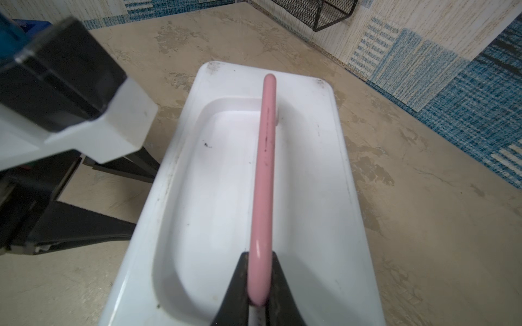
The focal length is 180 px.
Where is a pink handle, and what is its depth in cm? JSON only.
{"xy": [260, 256], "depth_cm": 7.0}
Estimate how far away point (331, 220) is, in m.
0.115
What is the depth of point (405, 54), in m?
0.388
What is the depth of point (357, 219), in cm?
11.8
